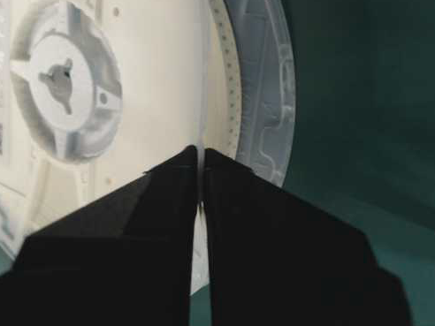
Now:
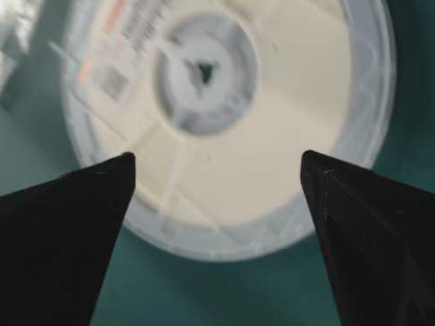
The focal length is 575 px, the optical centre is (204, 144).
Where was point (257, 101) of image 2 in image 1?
[124, 89]
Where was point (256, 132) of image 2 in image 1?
[141, 128]
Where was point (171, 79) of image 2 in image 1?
[38, 104]
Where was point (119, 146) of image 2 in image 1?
[22, 204]
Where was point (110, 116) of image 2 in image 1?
[1, 173]
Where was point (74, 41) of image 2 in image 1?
out of view
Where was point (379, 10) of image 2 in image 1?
out of view
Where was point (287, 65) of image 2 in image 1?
[138, 28]
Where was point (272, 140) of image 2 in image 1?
[160, 130]
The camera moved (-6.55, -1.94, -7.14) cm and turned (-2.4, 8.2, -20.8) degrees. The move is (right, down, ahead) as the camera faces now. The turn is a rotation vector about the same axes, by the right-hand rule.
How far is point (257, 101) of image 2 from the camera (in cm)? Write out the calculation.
Match in image 1: (124, 89)
Lens distortion: small
With the camera's turn undone = (124, 89) rotated by (2.4, -8.2, 20.8) degrees = (69, 22)
Parallax in x = 69 - 257 = -188 px
Pixels from centre = 69 - 204 = -135 px
Depth = (focal length × move right - pixels from centre × move ahead) / parallax = (575 × (-6.55) - (-135) × (-7.14)) / (-188) = (-3766.25 - 963.9) / (-188) = -4730.15 / (-188) = 25.2 cm
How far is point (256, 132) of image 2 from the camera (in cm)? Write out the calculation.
Match in image 1: (141, 128)
Lens distortion: small
With the camera's turn undone = (141, 128) rotated by (2.4, -8.2, 20.8) degrees = (72, 67)
Parallax in x = 72 - 256 = -184 px
Pixels from centre = 72 - 204 = -132 px
Depth = (focal length × move right - pixels from centre × move ahead) / parallax = (575 × (-6.55) - (-132) × (-7.14)) / (-184) = (-3766.25 - 942.48) / (-184) = -4708.73 / (-184) = 25.6 cm
